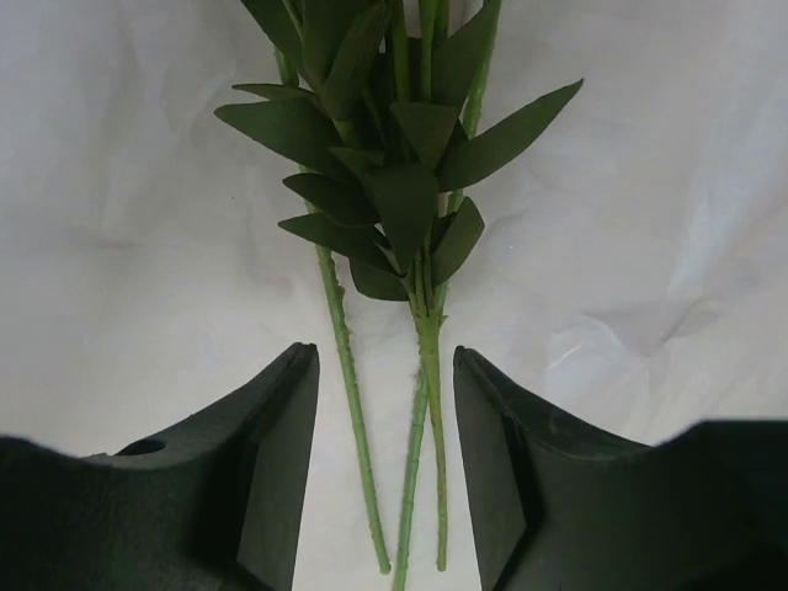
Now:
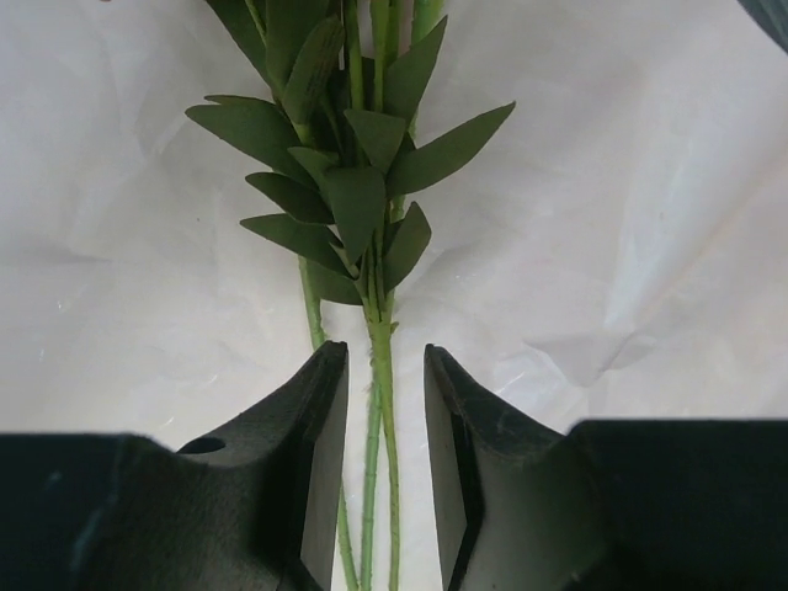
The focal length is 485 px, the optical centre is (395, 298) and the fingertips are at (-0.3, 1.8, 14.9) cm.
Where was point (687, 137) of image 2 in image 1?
[770, 77]
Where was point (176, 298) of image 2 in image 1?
[214, 281]
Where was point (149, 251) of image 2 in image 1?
[183, 233]
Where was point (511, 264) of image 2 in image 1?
[570, 230]
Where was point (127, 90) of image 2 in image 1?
[150, 58]
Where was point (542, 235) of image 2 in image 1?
[605, 198]
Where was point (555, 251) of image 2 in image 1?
[619, 214]
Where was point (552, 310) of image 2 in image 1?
[613, 278]
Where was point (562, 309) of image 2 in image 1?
[623, 276]
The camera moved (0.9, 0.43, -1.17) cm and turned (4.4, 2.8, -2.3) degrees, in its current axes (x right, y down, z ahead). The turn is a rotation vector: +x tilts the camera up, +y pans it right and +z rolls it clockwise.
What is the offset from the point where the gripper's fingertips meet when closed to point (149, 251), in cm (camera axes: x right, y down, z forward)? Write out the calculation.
Same point in image 1: (183, 233)
Lens distortion: small
With the camera's turn undone = (183, 233) rotated by (-4.4, -2.8, 2.3) degrees = (158, 261)
Disparity in y = 261 − 251 = 10 px
Pixels from centre = 261 − 298 = -37 px
Depth = (focal length × move down − pixels from centre × move ahead) / disparity = (485 × 0.43 − (-37) × (-1.17)) / 10 = (208.55 − 43.29) / 10 = 165.26 / 10 = 16.5 cm
Right of the camera = (x − centre x) × depth / focal length = (149 − 395) × 16.5 / 485 = -8.4 cm
Down from the camera = (y − centre y) × depth / focal length = (251 − 298) × 16.5 / 485 = -1.6 cm
From the fingertips = (right, down, depth) − fingertips = (-8.4, -1.6, 16.5) − (-0.3, 1.8, 14.9) = (-8.1, -3.4, 1.6) cm
If I closed now, would that point be between the fingertips? no
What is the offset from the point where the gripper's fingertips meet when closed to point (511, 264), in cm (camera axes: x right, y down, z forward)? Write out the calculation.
Same point in image 1: (570, 230)
Lens distortion: small
With the camera's turn undone = (570, 230) rotated by (-4.4, -2.8, 2.3) degrees = (544, 275)
Disparity in x = 544 − 511 = 33 px
Pixels from centre = 544 − 395 = 149 px
Depth = (focal length × move right − pixels from centre × move ahead) / disparity = (485 × 0.9 − 149 × (-1.17)) / 33 = (436.5 − (-174.33)) / 33 = 610.83 / 33 = 18.5 cm
Right of the camera = (x − centre x) × depth / focal length = (511 − 395) × 18.5 / 485 = 4.4 cm
Down from the camera = (y − centre y) × depth / focal length = (264 − 298) × 18.5 / 485 = -1.3 cm
From the fingertips = (right, down, depth) − fingertips = (4.4, -1.3, 18.5) − (-0.3, 1.8, 14.9) = (4.7, -3.1, 3.6) cm
If I closed now, would that point be between the fingertips? no
